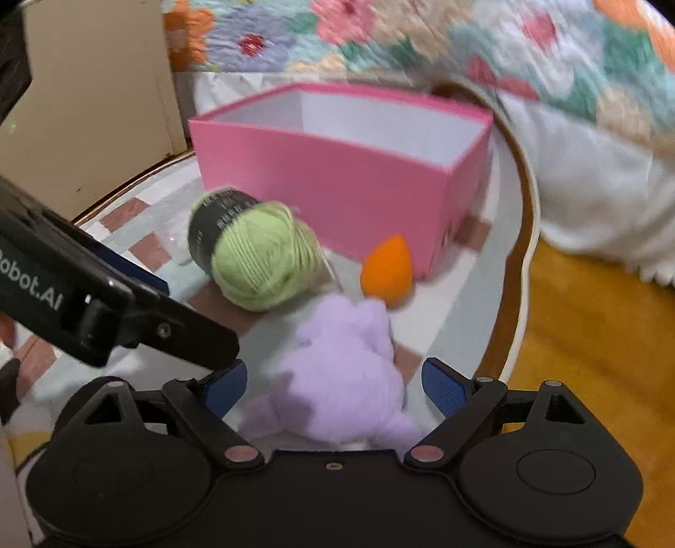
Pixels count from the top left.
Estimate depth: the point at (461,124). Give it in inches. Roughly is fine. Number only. 12
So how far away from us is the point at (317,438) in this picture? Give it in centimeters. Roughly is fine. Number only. 16
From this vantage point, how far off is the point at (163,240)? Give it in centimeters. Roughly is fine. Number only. 28
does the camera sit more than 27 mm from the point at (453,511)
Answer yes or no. Yes
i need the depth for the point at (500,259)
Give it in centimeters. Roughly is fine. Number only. 28
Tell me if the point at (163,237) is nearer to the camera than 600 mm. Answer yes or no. Yes
